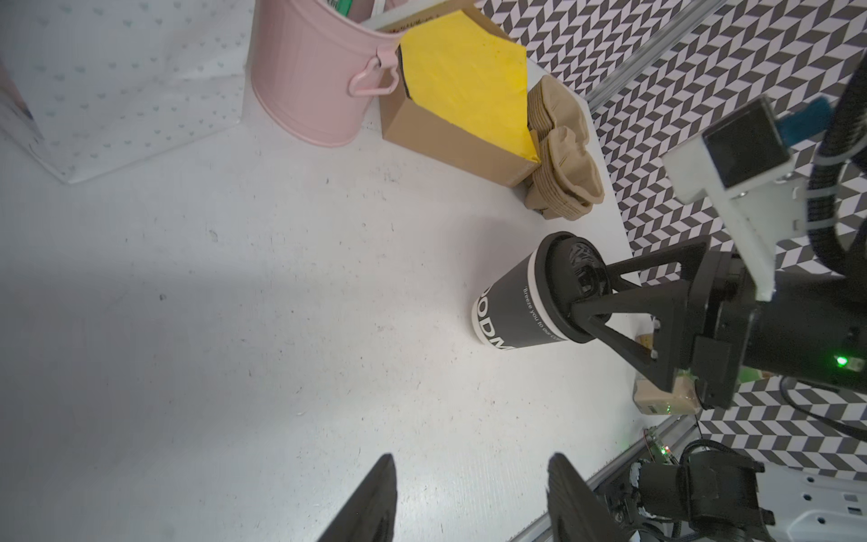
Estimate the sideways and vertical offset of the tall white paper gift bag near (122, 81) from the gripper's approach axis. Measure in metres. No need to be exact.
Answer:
left: 0.17 metres, up: 0.11 metres
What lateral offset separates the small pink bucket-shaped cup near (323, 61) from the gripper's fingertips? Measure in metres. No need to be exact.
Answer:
left: 0.10 metres
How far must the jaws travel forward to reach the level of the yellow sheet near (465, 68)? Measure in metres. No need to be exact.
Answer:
~0.41 metres
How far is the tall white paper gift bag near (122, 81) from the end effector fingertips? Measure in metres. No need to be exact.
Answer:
~0.24 metres
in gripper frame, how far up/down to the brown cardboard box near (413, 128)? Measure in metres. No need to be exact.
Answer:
up: 0.09 metres
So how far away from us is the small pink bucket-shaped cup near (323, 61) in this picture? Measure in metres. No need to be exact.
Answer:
~0.22 metres
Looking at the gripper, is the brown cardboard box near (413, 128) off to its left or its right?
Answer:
left
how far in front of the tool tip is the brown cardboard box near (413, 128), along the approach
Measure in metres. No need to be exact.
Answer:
~0.31 metres
